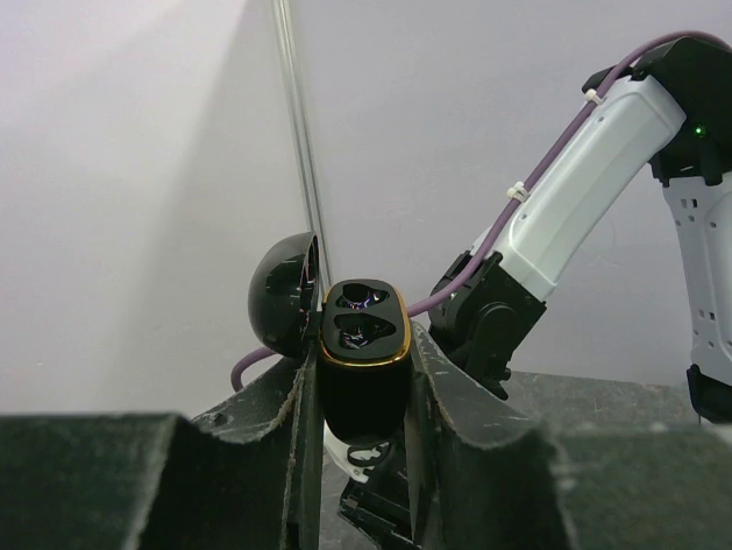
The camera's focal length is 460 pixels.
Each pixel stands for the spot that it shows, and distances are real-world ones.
The segment joining the point at x=464, y=351 and the point at x=283, y=498 has a length of 27 centimeters.
From the lens, the point at x=127, y=407 is about 71 centimeters away.
The point at x=655, y=161 has a depth from the camera of 38 centimeters.
As far as I can tell, the point at x=66, y=279 is 64 centimeters from the camera.
Between the point at x=161, y=135 and the point at x=283, y=498, the one more in the foreground is the point at x=283, y=498.
The point at x=464, y=351 has a depth from the camera of 32 centimeters.
In the real scene, the point at x=66, y=279 and the point at x=127, y=407 are separated by 22 centimeters, point to point.
